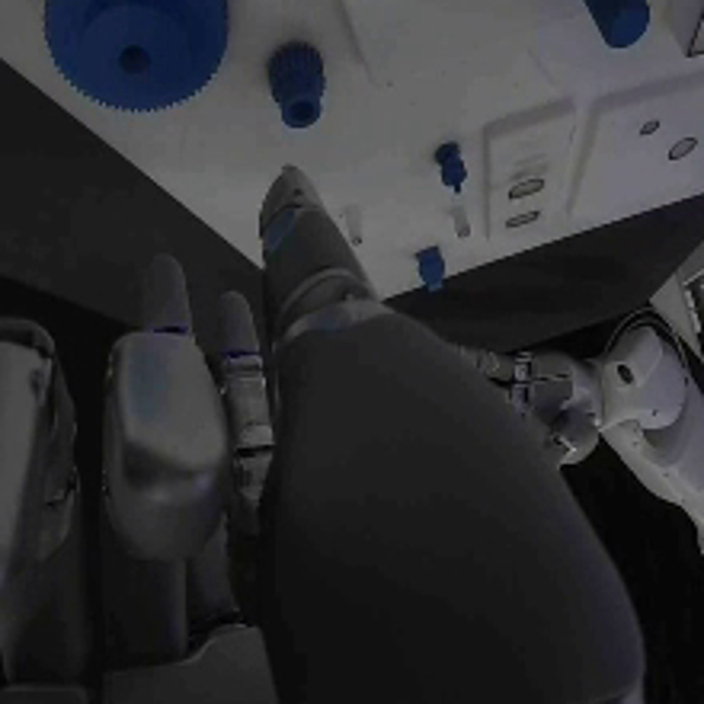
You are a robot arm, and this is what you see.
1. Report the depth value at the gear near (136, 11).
Approximately 100 millimetres.
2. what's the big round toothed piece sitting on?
it's on the white surface.
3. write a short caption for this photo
a robot hand reaches toward a white surface with blue plastic parts on it.
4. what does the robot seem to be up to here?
handling or assembling plastic parts
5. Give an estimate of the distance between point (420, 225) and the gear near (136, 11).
Around 222 millimetres.
